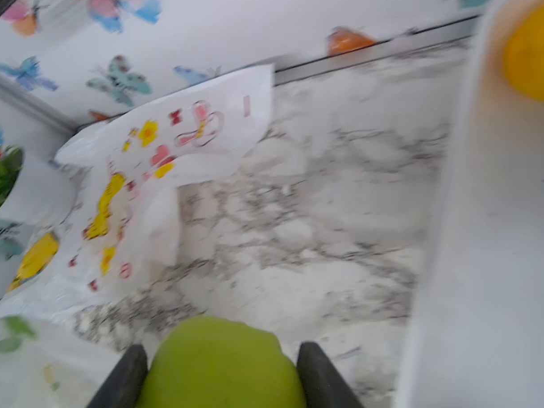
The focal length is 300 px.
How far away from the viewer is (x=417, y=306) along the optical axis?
0.853ft

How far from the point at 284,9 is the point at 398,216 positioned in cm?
25.2

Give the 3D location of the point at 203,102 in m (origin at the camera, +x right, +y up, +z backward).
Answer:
(-0.093, 0.127, -0.388)

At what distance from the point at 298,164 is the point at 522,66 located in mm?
187

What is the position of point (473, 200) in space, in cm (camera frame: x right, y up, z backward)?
(15.7, 0.3, -27.7)

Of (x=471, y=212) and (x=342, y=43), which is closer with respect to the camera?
(x=471, y=212)

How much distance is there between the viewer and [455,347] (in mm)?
249

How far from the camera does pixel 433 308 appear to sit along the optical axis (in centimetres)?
26.1

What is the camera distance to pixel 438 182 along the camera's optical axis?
0.29m

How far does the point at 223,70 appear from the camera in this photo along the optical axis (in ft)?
1.49

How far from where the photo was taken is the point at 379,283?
0.929ft

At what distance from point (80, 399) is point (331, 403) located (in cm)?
18.5

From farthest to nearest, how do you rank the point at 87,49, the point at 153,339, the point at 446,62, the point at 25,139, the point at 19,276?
the point at 25,139 → the point at 19,276 → the point at 87,49 → the point at 153,339 → the point at 446,62

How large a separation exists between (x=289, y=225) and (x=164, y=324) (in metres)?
0.19

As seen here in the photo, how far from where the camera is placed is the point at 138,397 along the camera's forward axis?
0.266 ft

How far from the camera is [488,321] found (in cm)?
24.7

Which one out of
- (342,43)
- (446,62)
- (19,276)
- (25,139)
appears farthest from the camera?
(25,139)

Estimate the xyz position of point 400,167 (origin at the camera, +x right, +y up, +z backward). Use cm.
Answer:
(11.6, 3.3, -30.9)

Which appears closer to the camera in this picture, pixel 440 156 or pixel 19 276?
pixel 440 156

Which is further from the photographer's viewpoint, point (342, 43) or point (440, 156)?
point (342, 43)

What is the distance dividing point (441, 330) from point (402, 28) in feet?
0.96

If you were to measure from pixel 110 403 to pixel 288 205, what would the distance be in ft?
0.94

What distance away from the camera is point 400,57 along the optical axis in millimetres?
349
